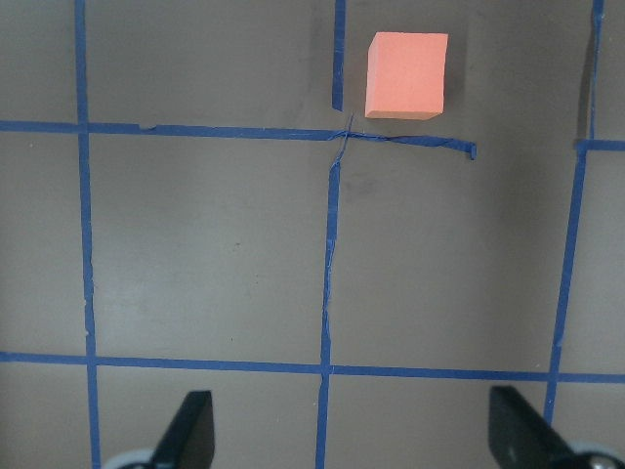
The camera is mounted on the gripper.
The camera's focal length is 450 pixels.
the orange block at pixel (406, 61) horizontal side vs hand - right
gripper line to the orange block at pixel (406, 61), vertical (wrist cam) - up by 177 mm
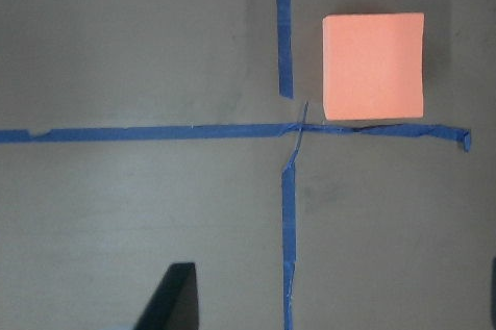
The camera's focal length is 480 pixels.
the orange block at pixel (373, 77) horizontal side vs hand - right
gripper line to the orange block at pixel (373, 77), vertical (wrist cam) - up by 56 mm
